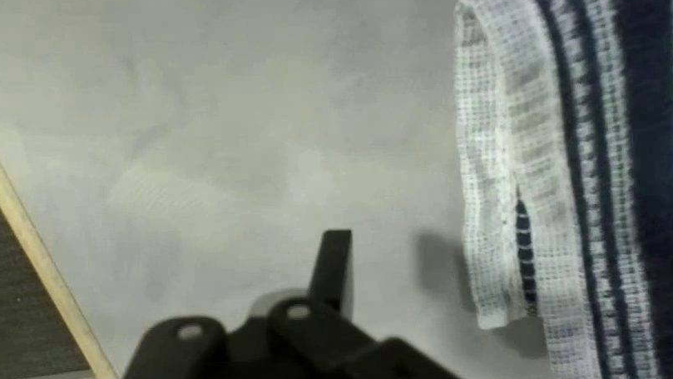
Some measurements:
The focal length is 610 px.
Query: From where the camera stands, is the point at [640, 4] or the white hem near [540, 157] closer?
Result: point at [640, 4]
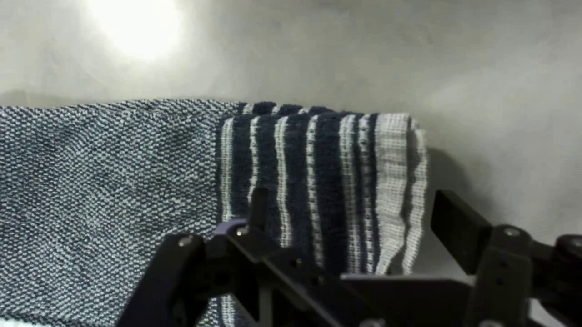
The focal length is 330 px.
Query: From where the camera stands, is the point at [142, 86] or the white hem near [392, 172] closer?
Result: white hem near [392, 172]
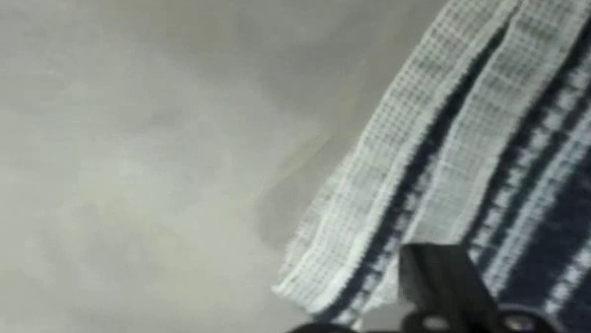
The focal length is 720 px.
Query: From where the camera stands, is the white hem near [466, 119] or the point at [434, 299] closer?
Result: point at [434, 299]
